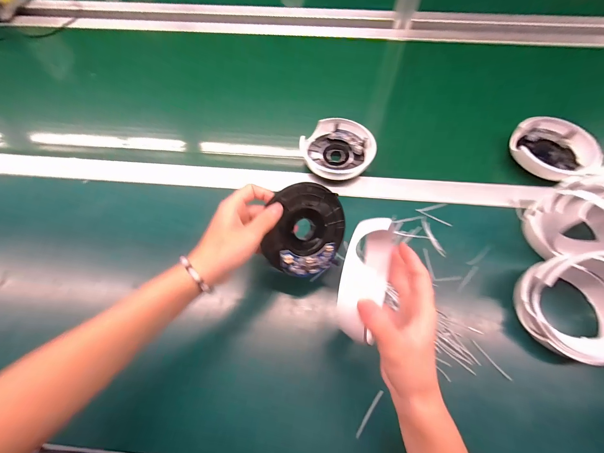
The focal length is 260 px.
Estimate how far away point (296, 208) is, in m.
0.282
